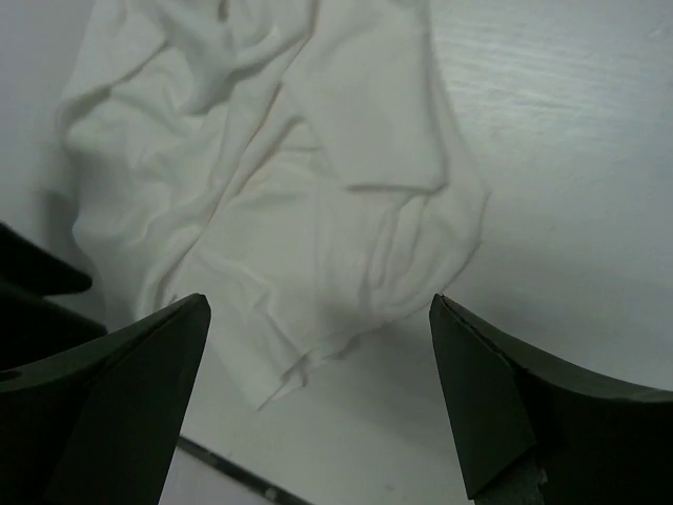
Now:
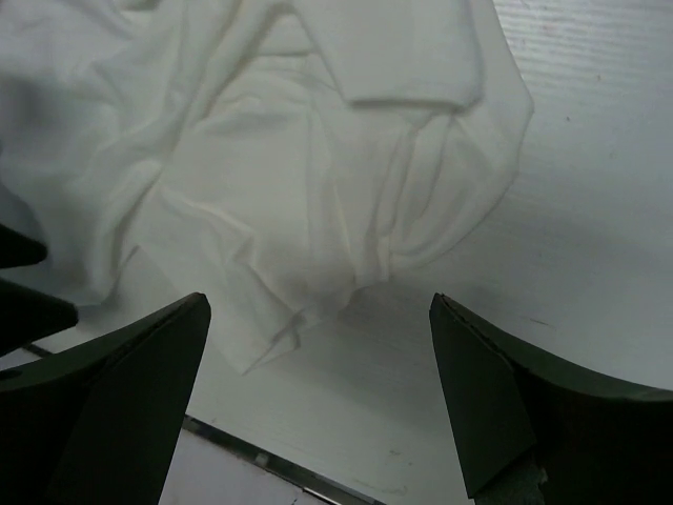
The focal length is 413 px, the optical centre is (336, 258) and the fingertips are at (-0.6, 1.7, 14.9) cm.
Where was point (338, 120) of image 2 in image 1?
[337, 199]
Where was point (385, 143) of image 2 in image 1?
[374, 217]
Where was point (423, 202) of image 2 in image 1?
[406, 263]
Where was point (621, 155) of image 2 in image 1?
[560, 228]
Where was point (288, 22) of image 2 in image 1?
[303, 128]
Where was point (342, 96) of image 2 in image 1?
[341, 181]
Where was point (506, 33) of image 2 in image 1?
[465, 137]
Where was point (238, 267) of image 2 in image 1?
[257, 314]
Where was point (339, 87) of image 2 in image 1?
[338, 175]
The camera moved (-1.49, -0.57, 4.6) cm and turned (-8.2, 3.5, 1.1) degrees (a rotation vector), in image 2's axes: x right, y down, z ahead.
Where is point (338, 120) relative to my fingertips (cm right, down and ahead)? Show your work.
In image 1: (337, 199)
Lens distortion: small
Without the rotation = (337, 199) rotated by (8.2, -3.5, -1.1) degrees = (310, 137)
Shift in x = 310 − 338 = -28 px
Pixels from centre = 310 − 336 = -26 px
Depth = (focal length × move right − pixels from centre × move ahead) ÷ shift = (413 × (-1.49) − (-26) × 4.6) ÷ (-28) = (-615.37 − (-119.6)) ÷ (-28) = -495.77 ÷ (-28) = 17.7 cm
Right of the camera = (x − centre x) × depth ÷ focal length = (338 − 336) × 17.7 ÷ 413 = 0.1 cm
Down from the camera = (y − centre y) × depth ÷ focal length = (120 − 258) × 17.7 ÷ 413 = -5.9 cm
Offset = (right, down, depth) − fingertips = (0.1, -5.9, 17.7) − (-0.6, 1.7, 14.9) = (0.7, -7.6, 2.8) cm
Between the fingers? no
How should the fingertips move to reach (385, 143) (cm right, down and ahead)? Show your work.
In image 1: (374, 217)
Lens distortion: small
Without the rotation = (374, 217) rotated by (8.2, -3.5, -1.1) degrees = (348, 156)
Shift in x = 348 − 385 = -37 px
Pixels from centre = 348 − 336 = 12 px
Depth = (focal length × move right − pixels from centre × move ahead) ÷ shift = (413 × (-1.49) − 12 × 4.6) ÷ (-37) = (-615.37 − 55.2) ÷ (-37) = -670.57 ÷ (-37) = 18.1 cm
Right of the camera = (x − centre x) × depth ÷ focal length = (385 − 336) × 18.1 ÷ 413 = 2.1 cm
Down from the camera = (y − centre y) × depth ÷ focal length = (143 − 258) × 18.1 ÷ 413 = -5.0 cm
Offset = (right, down, depth) − fingertips = (2.1, -5.0, 18.1) − (-0.6, 1.7, 14.9) = (2.7, -6.7, 3.2) cm
Between the fingers? no
